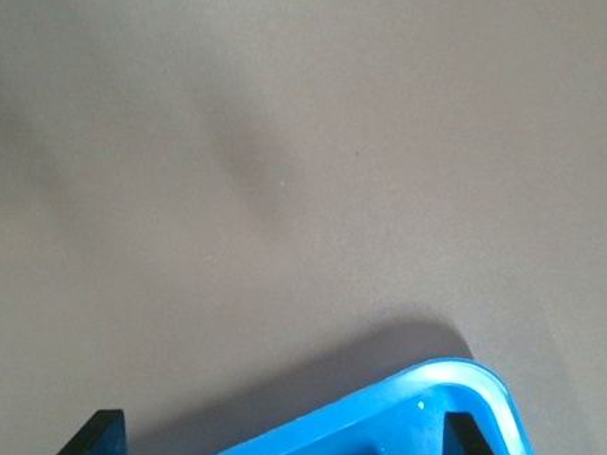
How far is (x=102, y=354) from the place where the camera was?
0.274 m

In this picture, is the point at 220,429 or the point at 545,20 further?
the point at 220,429

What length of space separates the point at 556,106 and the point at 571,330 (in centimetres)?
12.2

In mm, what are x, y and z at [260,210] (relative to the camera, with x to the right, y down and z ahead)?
(-21, -8, 268)

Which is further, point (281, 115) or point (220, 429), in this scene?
point (220, 429)

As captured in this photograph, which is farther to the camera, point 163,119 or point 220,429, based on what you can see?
point 220,429

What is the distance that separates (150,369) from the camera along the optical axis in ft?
0.909

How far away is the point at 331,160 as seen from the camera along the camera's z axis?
26.7 centimetres

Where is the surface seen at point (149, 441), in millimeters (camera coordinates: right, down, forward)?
(-81, 113, 283)

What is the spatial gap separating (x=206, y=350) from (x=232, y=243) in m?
0.058

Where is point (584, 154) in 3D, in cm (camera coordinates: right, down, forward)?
(14.6, -3.8, 27.5)

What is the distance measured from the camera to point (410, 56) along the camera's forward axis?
0.261m

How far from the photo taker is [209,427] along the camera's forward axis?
0.284 m

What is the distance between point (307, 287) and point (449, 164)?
9.5 centimetres

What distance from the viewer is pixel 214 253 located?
270mm

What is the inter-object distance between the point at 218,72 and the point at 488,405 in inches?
8.11

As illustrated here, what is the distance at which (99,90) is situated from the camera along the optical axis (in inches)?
9.99

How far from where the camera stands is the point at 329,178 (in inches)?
10.55

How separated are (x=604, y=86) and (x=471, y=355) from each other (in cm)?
15.6

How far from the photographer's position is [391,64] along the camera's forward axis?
10.29 inches

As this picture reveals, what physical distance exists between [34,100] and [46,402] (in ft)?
0.495
